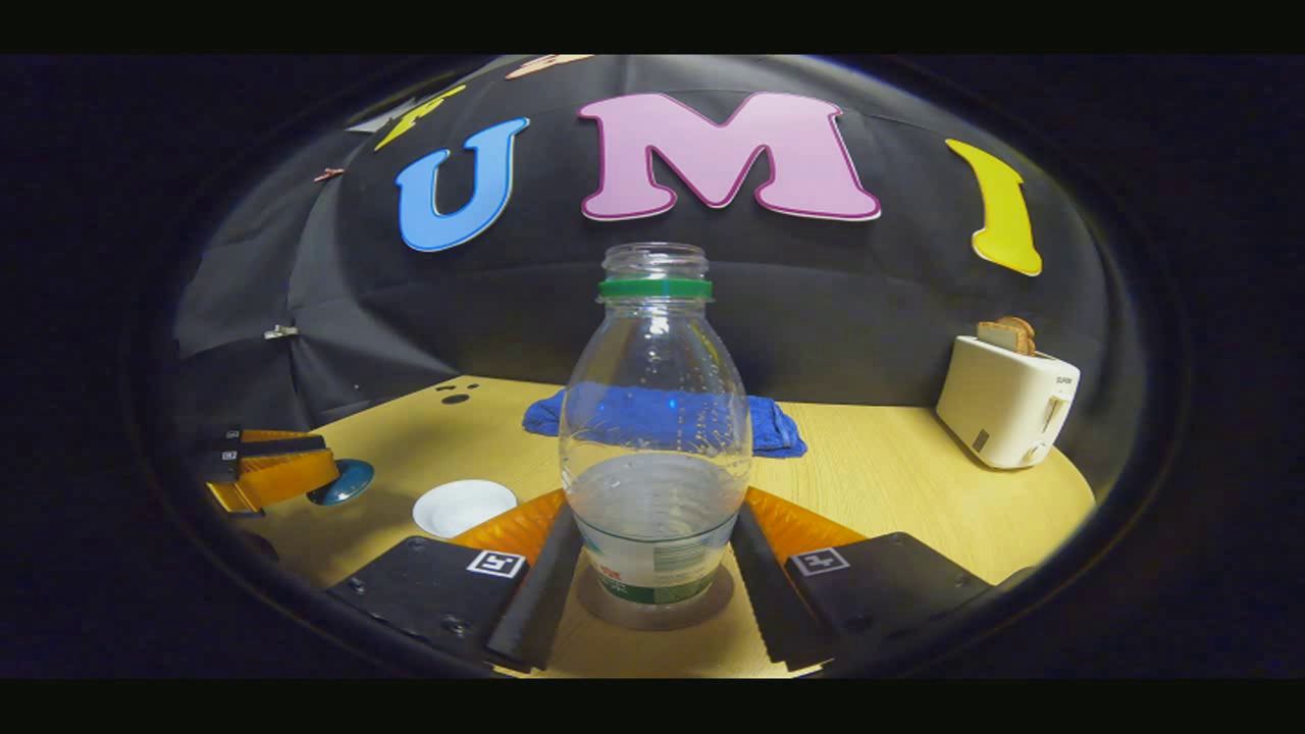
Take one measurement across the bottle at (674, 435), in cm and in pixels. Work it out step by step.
Real size ~ 6.3 cm
Edge pixels: (559, 435), (750, 435)
Apparent size = 750 - 559 = 191 px
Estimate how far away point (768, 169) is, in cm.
32.5
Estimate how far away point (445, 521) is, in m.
0.185
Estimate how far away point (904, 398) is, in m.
0.438
